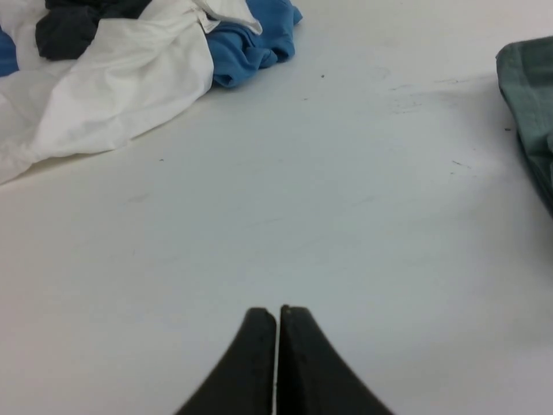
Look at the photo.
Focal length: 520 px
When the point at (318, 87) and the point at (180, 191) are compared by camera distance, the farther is the point at (318, 87).
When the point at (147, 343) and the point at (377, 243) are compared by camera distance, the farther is the point at (377, 243).
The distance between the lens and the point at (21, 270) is 13 in.
